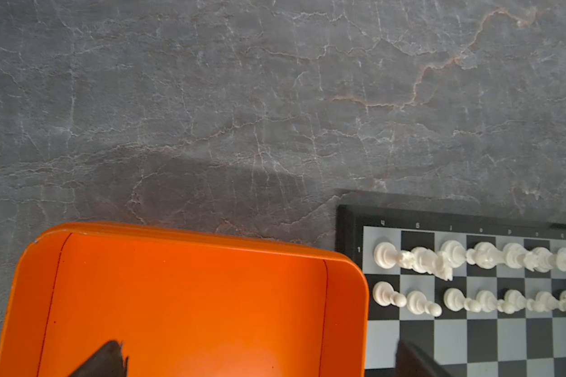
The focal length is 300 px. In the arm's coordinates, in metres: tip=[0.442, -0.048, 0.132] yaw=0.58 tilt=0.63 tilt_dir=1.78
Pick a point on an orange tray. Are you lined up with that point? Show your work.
Orange tray: at (238, 318)
Where the gripper would land, going straight down: (214, 281)
Offset right in the picture: about 0.017 m
Offset up in the picture: about -0.025 m
Picture right, in the arm's axes = (cos(yaw), sin(yaw)) = (cos(0.58), sin(0.58)) = (0.836, 0.548)
Picture up, in the arm's axes = (-sin(yaw), cos(yaw)) = (-0.548, 0.836)
Move = offset right * picture right + offset up * picture up = 0.017 * (0.836, 0.548) + (-0.025) * (-0.548, 0.836) = (0.028, -0.012) m
Goal = tip + move = (0.442, -0.048) + (0.028, -0.012) = (0.470, -0.060) m
Length of the move = sqrt(0.028^2 + (-0.012)^2) = 0.030 m
Lined up (within 0.02 m)? 0.030 >= 0.02, so no
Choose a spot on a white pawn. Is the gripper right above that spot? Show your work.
White pawn: at (419, 305)
Where the gripper would land, going straight down: (214, 281)
Offset right in the picture: about 0.149 m
Offset up in the picture: about -0.021 m
Picture right, in the arm's axes = (cos(yaw), sin(yaw)) = (cos(0.58), sin(0.58)) = (0.836, 0.548)
Picture up, in the arm's axes = (-sin(yaw), cos(yaw)) = (-0.548, 0.836)
Move = offset right * picture right + offset up * picture up = 0.149 * (0.836, 0.548) + (-0.021) * (-0.548, 0.836) = (0.136, 0.064) m
Goal = tip + move = (0.442, -0.048) + (0.136, 0.064) = (0.578, 0.016) m
Length of the move = sqrt(0.136^2 + 0.064^2) = 0.150 m
Lined up (within 0.02 m)? 0.150 >= 0.02, so no
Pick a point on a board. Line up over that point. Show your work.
Board: at (530, 362)
Where the gripper would land, going straight down: (214, 281)
Offset right in the picture: about 0.265 m
Offset up in the picture: about -0.075 m
Picture right, in the arm's axes = (cos(yaw), sin(yaw)) = (cos(0.58), sin(0.58)) = (0.836, 0.548)
Picture up, in the arm's axes = (-sin(yaw), cos(yaw)) = (-0.548, 0.836)
Move = offset right * picture right + offset up * picture up = 0.265 * (0.836, 0.548) + (-0.075) * (-0.548, 0.836) = (0.263, 0.083) m
Goal = tip + move = (0.442, -0.048) + (0.263, 0.083) = (0.705, 0.035) m
Length of the move = sqrt(0.263^2 + 0.083^2) = 0.276 m
Lined up before the move (within 0.02 m)? 0.276 >= 0.02, so no
